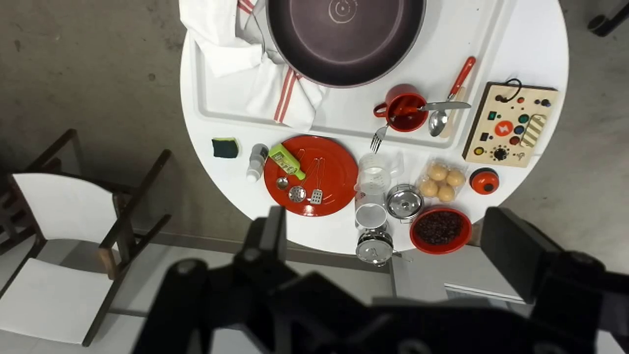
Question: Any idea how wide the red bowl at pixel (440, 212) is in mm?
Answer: 159 mm or so.

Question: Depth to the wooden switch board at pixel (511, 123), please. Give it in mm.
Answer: About 819 mm.

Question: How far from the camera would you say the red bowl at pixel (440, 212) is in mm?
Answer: It's 935 mm away.

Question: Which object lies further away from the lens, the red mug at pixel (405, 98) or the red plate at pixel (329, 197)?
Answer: The red plate, I'd say.

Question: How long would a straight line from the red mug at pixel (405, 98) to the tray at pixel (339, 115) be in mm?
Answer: Close to 169 mm.

